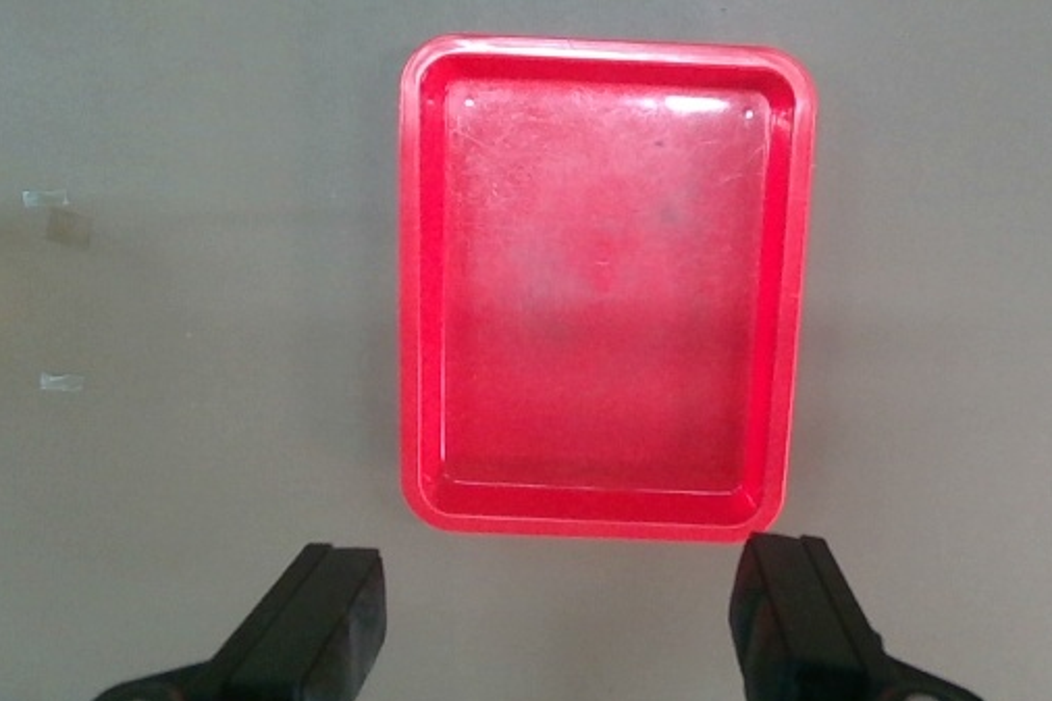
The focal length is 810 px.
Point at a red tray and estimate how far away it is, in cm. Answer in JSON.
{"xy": [603, 198], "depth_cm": 54.8}
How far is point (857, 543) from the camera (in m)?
0.59
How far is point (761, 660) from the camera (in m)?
0.16
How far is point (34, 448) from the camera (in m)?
0.58
